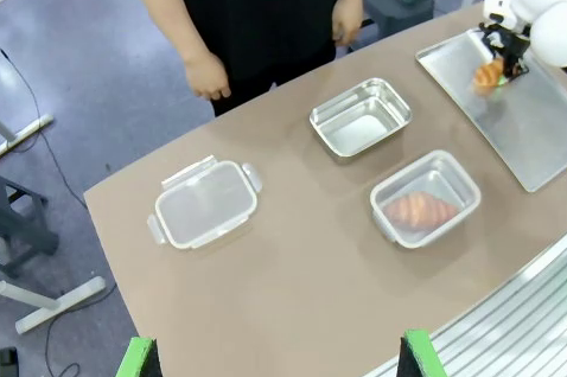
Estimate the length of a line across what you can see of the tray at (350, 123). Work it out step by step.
True size ≈ 12.1 cm
Edges: (345, 91), (375, 142)
Size in pixels = √((375 − 345)² + (142 − 91)²) = 59 px
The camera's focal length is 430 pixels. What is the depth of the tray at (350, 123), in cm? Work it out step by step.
Depth = focal length × true size ÷ size in pixels = 430 × 12.1 ÷ 59 = 88.2 cm
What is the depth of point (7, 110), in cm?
211.6
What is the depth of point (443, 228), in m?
0.724
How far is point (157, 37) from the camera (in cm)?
218.3
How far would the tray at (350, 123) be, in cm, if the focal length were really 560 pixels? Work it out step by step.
Depth = focal length × true size ÷ size in pixels = 560 × 12.1 ÷ 59 = 114.8 cm
